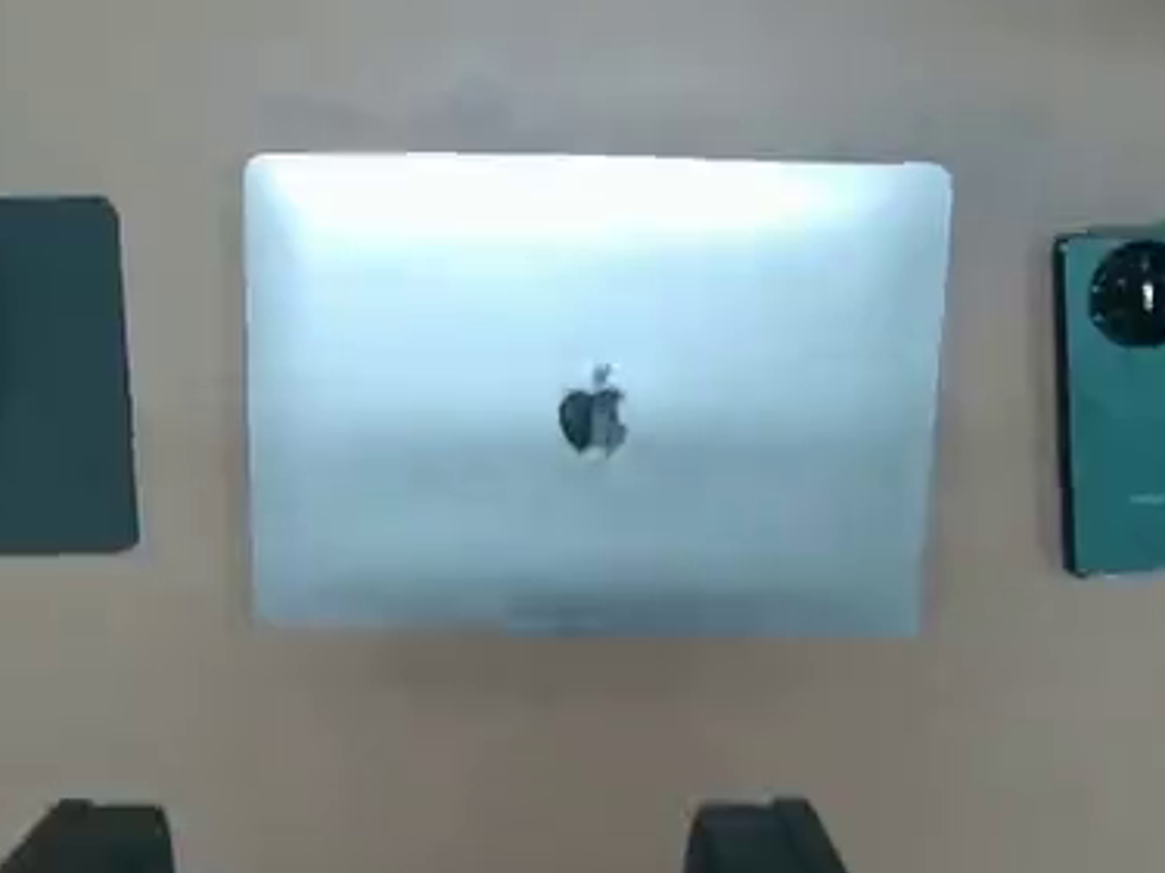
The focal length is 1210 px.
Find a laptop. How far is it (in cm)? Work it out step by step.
Location: (563, 393)
Endpoints: (247, 390), (937, 398)
Size in the image = √((937 − 247)² + (398 − 390)²) = 690 px
Actual size ≈ 30.6 cm
Depth = focal length × actual size ÷ size in the image = 1210 × 30.6 ÷ 690 = 53.7 cm
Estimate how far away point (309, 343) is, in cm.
53.1
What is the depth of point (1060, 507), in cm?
54.5
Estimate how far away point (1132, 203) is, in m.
0.521
